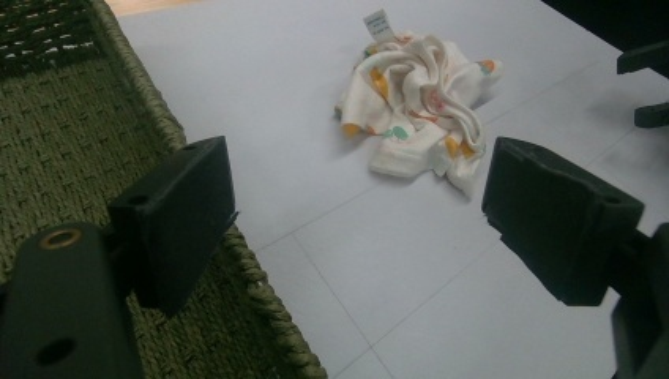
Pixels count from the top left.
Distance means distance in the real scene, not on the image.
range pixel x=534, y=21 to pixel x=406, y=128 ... 13.9 in
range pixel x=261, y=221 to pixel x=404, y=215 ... 4.3 in
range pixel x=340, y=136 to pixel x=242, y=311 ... 6.6 in
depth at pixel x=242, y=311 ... 7.9 in
